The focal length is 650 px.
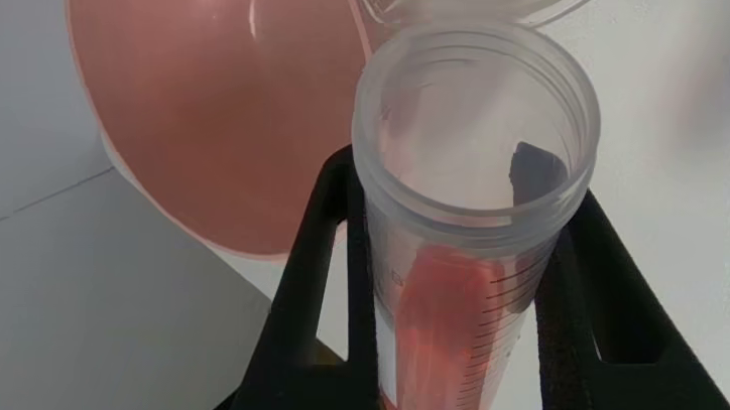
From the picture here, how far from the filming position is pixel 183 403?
0.719 meters

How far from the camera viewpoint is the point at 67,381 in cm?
52.5

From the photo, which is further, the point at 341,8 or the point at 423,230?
the point at 341,8

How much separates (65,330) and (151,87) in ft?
0.919

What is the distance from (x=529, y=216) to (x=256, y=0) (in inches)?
9.01

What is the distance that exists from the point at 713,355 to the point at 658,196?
0.228 feet

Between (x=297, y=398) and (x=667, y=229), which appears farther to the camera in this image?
(x=667, y=229)

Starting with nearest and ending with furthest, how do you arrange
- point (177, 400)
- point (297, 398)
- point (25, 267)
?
point (297, 398)
point (25, 267)
point (177, 400)

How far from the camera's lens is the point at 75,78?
37.7 cm

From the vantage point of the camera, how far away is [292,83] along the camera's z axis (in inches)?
11.82

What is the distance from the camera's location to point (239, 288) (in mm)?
701

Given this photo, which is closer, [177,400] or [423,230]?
[423,230]

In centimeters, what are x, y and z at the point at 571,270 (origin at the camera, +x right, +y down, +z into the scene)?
(3.0, 1.0, 9.4)

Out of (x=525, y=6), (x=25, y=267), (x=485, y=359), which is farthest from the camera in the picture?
(x=25, y=267)

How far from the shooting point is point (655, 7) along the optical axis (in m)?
0.209

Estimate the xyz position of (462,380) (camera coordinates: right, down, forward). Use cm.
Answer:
(2.0, 3.6, 13.3)

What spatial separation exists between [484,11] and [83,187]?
11.99 inches

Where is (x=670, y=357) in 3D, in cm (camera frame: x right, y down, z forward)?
(3.7, 1.8, 7.7)

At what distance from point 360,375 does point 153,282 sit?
51.6cm

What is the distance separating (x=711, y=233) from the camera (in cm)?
23.0

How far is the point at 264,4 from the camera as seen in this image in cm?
28.7

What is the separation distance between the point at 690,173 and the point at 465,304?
6.23 inches

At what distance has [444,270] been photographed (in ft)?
0.325
